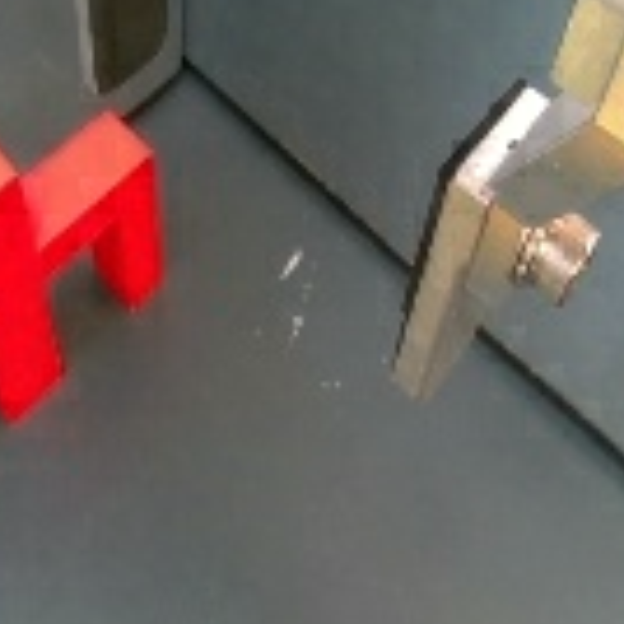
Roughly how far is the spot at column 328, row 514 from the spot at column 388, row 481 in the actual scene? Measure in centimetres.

3.0 centimetres

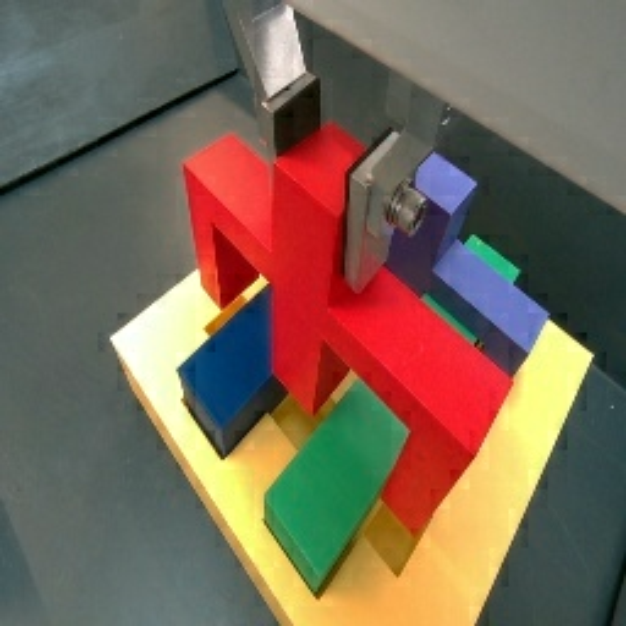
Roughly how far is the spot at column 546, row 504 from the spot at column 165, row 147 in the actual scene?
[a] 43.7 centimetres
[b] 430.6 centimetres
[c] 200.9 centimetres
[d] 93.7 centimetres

[a] 43.7 centimetres

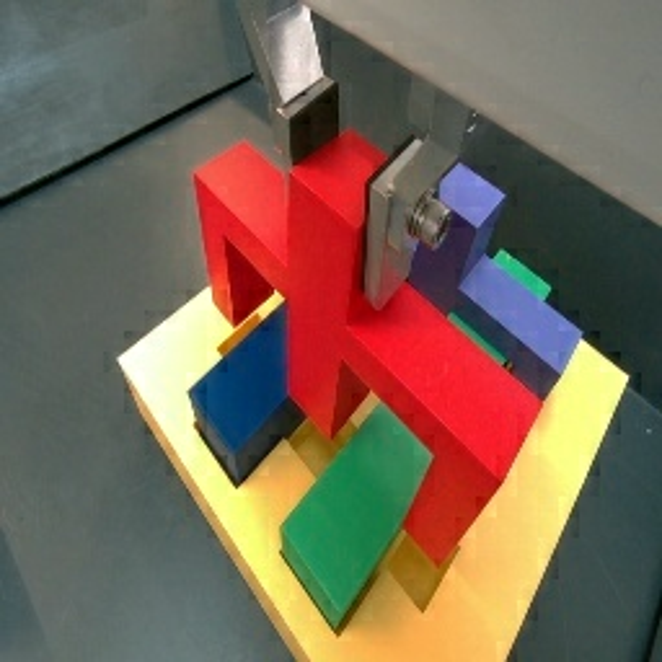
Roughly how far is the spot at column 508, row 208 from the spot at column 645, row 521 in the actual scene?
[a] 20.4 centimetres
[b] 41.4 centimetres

[a] 20.4 centimetres

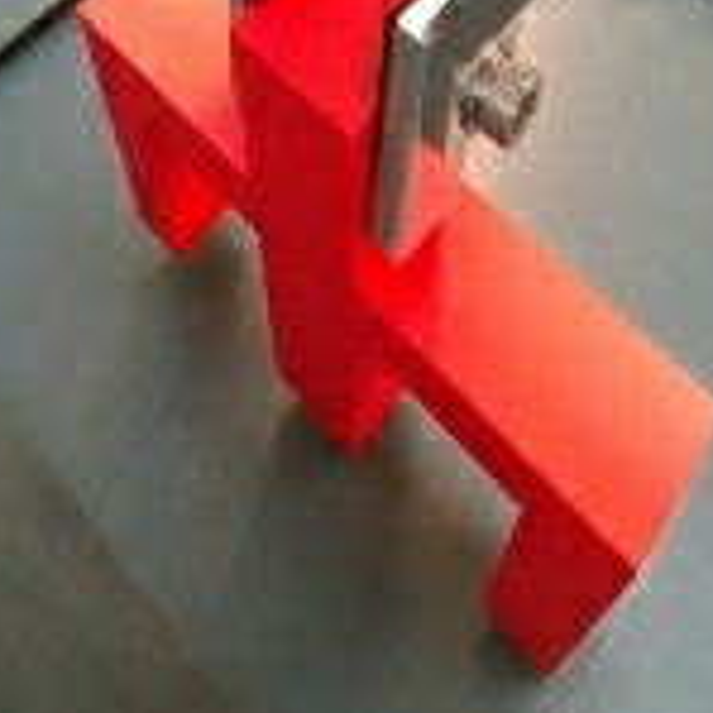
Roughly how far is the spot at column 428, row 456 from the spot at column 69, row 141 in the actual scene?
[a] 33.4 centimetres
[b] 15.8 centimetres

[b] 15.8 centimetres

